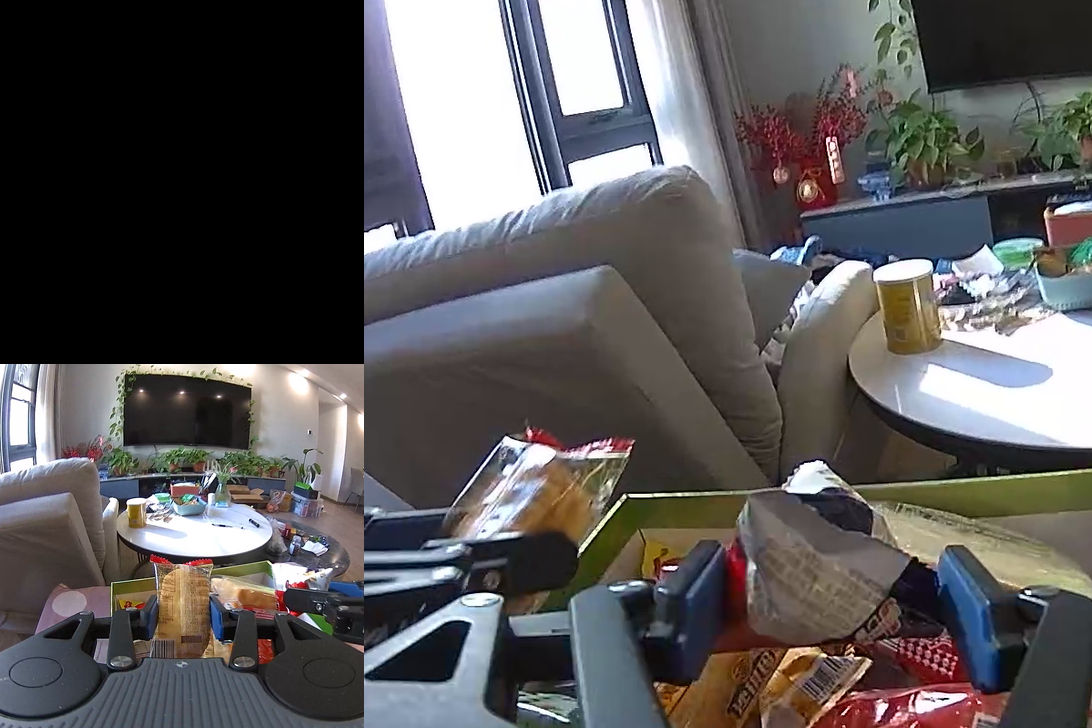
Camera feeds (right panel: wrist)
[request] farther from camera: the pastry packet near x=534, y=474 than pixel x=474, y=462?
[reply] Nope.
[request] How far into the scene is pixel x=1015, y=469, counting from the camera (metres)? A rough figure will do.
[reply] 0.66
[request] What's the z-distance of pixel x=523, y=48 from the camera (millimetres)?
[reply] 1806
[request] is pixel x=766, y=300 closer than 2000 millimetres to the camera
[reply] Yep.
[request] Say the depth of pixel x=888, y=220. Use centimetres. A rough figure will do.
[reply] 229
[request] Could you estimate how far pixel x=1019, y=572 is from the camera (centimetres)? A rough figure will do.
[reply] 25
